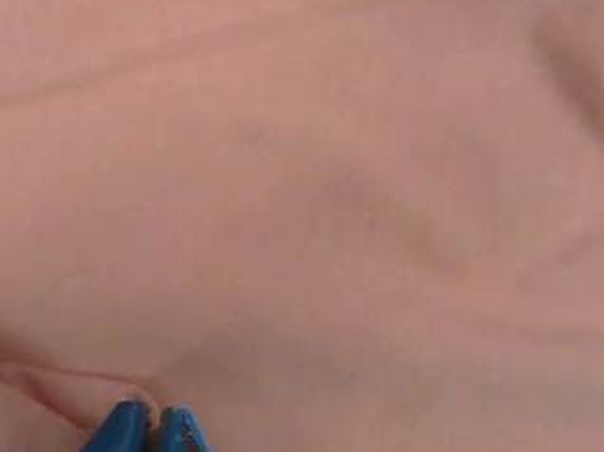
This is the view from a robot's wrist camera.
deeper of point (517,344) and point (29,373):
point (517,344)
camera-to-point (40,84) distance (mm):
148
point (352,80) distance from viewpoint (mm):
163
point (475,445) depth (from camera) (mm):
168
depth of point (538,384) (mm):
171
depth to point (563,103) (mm):
173
estimated 3D distance, point (538,384) to point (40,84) (mm):
126
